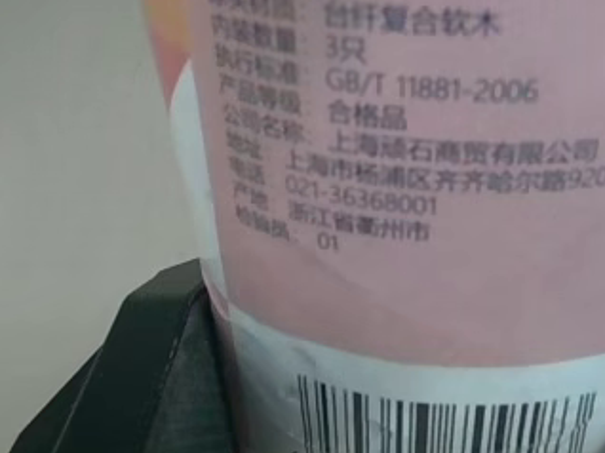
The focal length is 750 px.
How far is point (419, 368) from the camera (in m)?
0.061
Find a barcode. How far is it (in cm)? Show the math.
Position in the image: (434, 444)
Edges: (304, 429), (583, 445)
Apparent size = √((583 - 304)² + (445 - 429)²) = 279 px
Actual size ≈ 2.5 cm
Distance from the camera = focal length · actual size / apparent size = 750 · 2.5 / 279 = 6.7 cm
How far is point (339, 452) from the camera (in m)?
0.068
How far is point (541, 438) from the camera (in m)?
0.065
